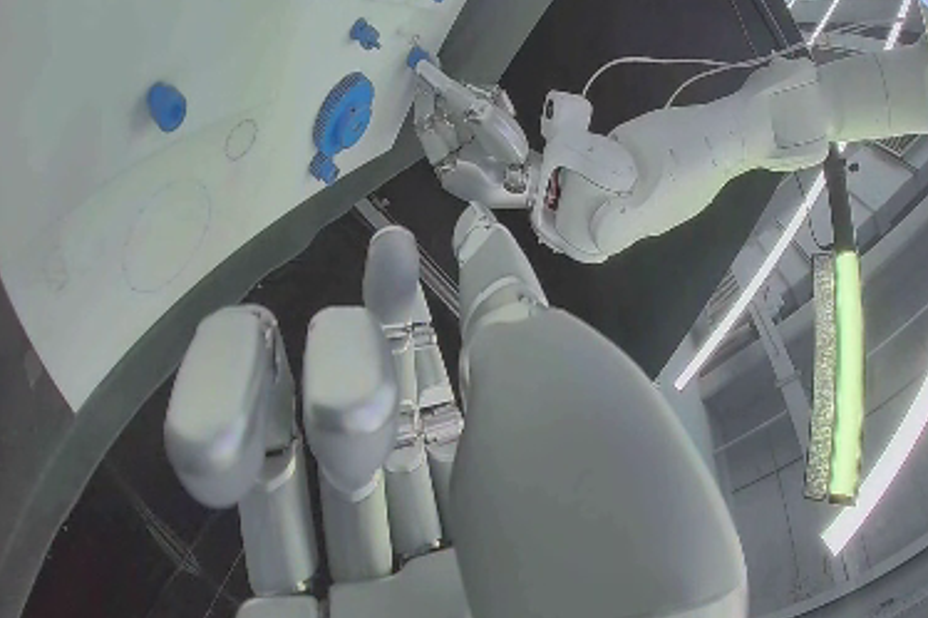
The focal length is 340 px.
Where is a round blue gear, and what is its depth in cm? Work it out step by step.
Position in the image: (346, 110)
Edges: (325, 154), (364, 76)
Size in the image = sqrt((364 - 325)**2 + (154 - 76)**2) = 87 px
Actual size ~ 6.1 cm
Depth = focal length * actual size / size in the image = 340 * 6.1 / 87 = 23.8 cm
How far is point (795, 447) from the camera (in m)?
2.31
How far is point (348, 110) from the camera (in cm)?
22.9
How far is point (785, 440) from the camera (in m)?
2.44
